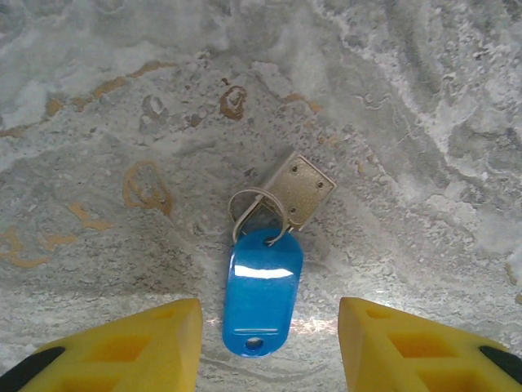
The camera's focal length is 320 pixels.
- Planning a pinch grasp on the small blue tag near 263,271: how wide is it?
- 2.2 centimetres
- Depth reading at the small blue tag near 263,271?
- 9.5 centimetres
